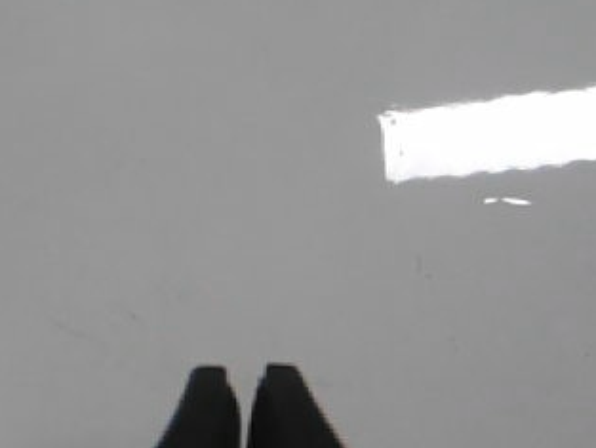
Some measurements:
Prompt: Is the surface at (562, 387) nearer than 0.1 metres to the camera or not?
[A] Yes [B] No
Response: [B] No

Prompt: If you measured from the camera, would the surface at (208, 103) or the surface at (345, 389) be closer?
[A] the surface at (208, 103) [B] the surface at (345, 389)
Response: [B] the surface at (345, 389)

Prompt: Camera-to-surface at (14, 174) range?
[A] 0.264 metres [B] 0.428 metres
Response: [A] 0.264 metres

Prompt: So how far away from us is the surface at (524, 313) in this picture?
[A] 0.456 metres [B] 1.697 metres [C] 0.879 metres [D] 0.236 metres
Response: [D] 0.236 metres

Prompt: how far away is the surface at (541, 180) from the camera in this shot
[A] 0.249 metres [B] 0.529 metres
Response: [A] 0.249 metres

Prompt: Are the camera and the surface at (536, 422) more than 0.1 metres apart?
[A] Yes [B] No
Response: [A] Yes

